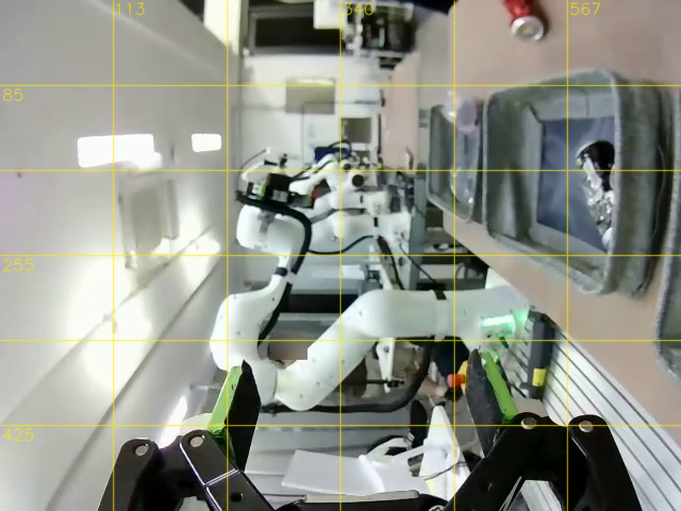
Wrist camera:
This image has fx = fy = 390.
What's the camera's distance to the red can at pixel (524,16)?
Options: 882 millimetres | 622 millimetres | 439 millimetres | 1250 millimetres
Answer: 439 millimetres
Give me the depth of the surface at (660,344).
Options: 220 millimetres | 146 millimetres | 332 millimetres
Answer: 220 millimetres
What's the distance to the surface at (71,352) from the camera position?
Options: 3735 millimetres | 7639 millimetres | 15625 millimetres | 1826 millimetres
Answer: 1826 millimetres
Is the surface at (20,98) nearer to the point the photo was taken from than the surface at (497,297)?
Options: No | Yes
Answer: No
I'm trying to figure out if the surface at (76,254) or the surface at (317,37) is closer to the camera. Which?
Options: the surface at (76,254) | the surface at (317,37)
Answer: the surface at (76,254)
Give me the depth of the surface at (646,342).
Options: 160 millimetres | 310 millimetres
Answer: 310 millimetres
